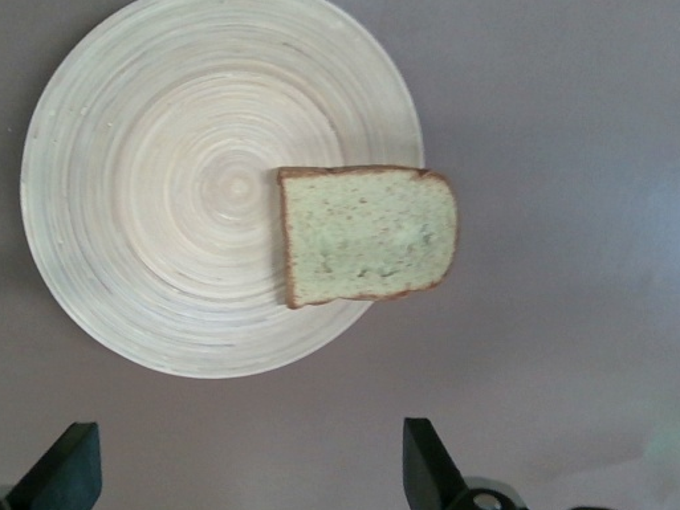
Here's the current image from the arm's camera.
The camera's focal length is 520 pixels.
Q1. If you push the plate at pixel (216, 84) toward the centre of the photo, on which side of it are you, left or right?
A1. Left.

Q2. Moving sideways at a steady speed, the plate at pixel (216, 84) would exit the picture slowest by heading which way, left or right?
A2. Right.

